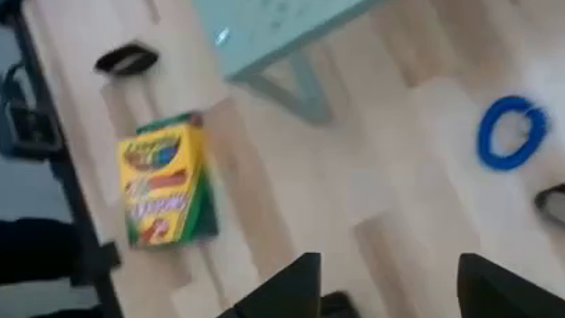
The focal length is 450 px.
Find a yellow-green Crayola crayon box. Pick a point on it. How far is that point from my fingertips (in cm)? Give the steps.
Where the fingertips would meet: at (390, 270), depth ≈ 10.9 cm
Yellow-green Crayola crayon box: at (163, 164), depth ≈ 38.2 cm
Forward = object depth - fingertip depth = 38.2 - 10.9 = 27.3 cm
Right of the fingertips ≈ -16.6 cm
Down from the fingertips ≈ -4.3 cm
Straight-line distance = √(forward² + right² + down²) = √(27.3² + (-16.6)² + (-4.3)²) = 32.2 cm
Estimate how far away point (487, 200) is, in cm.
34.1
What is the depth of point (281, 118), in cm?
38.9
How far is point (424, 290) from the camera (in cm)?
34.9
